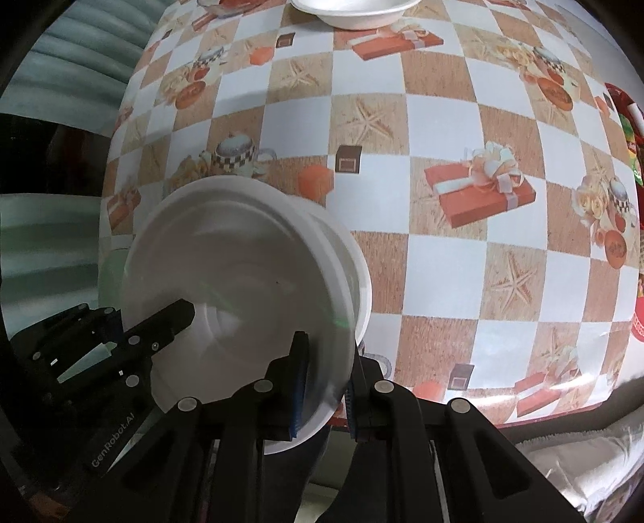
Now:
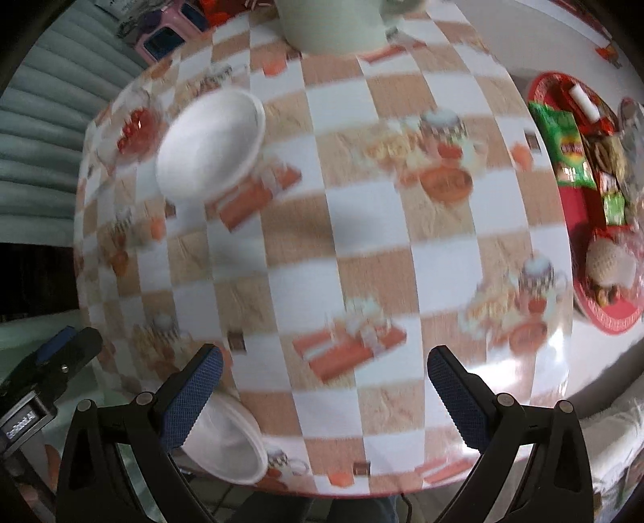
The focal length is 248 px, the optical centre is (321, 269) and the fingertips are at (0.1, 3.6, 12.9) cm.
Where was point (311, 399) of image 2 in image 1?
[431, 249]
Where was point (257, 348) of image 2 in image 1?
[376, 170]
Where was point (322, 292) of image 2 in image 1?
[462, 127]
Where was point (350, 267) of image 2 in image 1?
[490, 115]
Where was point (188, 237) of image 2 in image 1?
[306, 60]
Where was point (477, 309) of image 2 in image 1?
[584, 199]
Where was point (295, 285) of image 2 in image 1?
[435, 114]
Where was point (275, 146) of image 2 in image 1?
[415, 19]
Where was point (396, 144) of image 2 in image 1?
[518, 54]
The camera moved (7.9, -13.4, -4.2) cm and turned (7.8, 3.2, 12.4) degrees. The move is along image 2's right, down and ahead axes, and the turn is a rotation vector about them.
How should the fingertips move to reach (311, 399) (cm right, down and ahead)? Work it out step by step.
In image 1: (431, 249)
Lens distortion: too large to triangulate
Estimated depth ≈ 21.8 cm
Right of the camera ≈ -1.0 cm
Down from the camera ≈ 12.7 cm
Offset = (right, down, depth) - fingertips = (-1.0, 12.7, 21.8) - (0.1, 3.6, 12.9) = (-1.1, 9.1, 8.9) cm
Between the fingers? no
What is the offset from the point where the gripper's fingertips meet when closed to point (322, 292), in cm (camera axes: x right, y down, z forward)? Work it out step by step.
In image 1: (462, 127)
Lens distortion: too large to triangulate
Estimated depth ≈ 21.4 cm
Right of the camera = (x - centre x) * depth / focal length = (322 - 321) * 21.4 / 248 = 0.1 cm
Down from the camera = (y - centre y) * depth / focal length = (292 - 269) * 21.4 / 248 = 2.0 cm
Offset = (right, down, depth) - fingertips = (0.1, 2.0, 21.4) - (0.1, 3.6, 12.9) = (0.0, -1.6, 8.5) cm
Between the fingers? no
